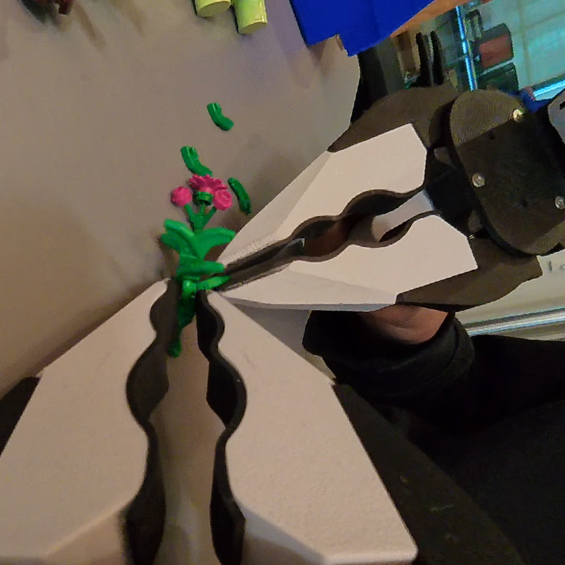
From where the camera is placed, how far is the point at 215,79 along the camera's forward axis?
0.779 feet

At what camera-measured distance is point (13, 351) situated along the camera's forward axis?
100 mm

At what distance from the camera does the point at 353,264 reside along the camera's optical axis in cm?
17.6

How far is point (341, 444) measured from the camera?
8.2 cm

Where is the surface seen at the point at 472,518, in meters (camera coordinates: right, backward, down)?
(0.027, -0.072, 0.035)

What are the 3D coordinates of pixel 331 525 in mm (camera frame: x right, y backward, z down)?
(7, -67, 35)

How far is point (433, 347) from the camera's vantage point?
306mm

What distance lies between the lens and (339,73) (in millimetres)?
503

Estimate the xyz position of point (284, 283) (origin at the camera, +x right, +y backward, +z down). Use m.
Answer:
(-0.001, -0.166, 0.002)

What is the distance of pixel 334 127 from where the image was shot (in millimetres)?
443

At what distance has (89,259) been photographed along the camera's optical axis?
0.427ft

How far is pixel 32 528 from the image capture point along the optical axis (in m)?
0.058
